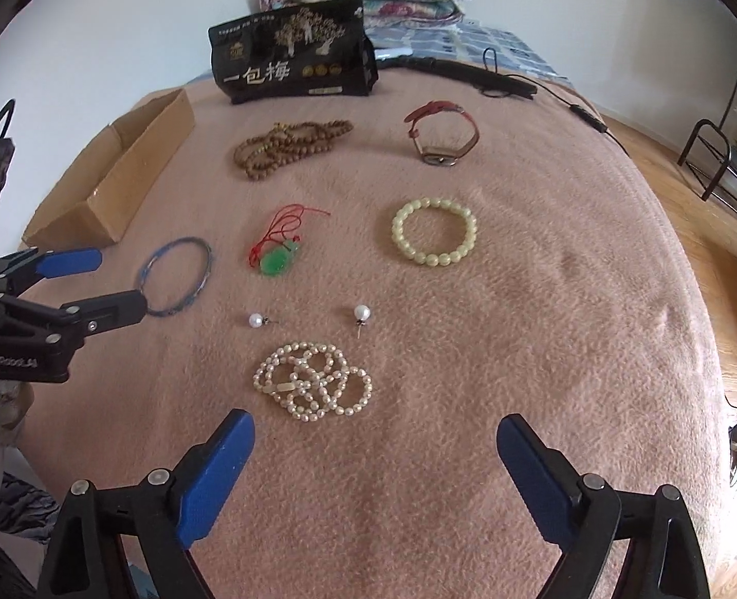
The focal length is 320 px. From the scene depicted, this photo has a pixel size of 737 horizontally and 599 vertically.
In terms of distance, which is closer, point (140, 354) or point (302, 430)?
point (302, 430)

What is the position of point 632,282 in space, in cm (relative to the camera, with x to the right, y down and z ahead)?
(20.6, -1.8, 18.4)

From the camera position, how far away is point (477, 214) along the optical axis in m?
0.221

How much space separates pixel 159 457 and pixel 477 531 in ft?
0.585

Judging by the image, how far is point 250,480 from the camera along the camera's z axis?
13.3 cm

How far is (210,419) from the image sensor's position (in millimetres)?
151

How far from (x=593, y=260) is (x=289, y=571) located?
0.279 metres

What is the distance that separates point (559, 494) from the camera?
0.191ft

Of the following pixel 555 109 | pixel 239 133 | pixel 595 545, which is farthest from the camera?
pixel 555 109

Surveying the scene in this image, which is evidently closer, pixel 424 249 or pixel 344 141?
pixel 424 249

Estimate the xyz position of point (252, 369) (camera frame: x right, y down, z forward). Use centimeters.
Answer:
(-6.5, 3.9, 16.6)

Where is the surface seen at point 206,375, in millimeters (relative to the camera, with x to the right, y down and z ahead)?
(-96, 43, 165)

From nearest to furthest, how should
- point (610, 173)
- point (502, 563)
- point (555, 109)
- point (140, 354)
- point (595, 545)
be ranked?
point (595, 545), point (502, 563), point (140, 354), point (610, 173), point (555, 109)

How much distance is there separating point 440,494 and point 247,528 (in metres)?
0.098

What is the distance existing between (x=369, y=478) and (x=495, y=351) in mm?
95

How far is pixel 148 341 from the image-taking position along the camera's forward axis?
18.0 cm

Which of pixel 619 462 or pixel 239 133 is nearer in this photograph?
pixel 619 462

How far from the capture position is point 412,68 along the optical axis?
0.425m

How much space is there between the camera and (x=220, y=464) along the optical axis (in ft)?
0.256

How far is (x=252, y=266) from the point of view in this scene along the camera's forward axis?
0.202 meters

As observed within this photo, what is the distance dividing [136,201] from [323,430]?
303mm

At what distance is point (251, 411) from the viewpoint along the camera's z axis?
153mm

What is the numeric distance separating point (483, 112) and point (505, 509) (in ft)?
1.320
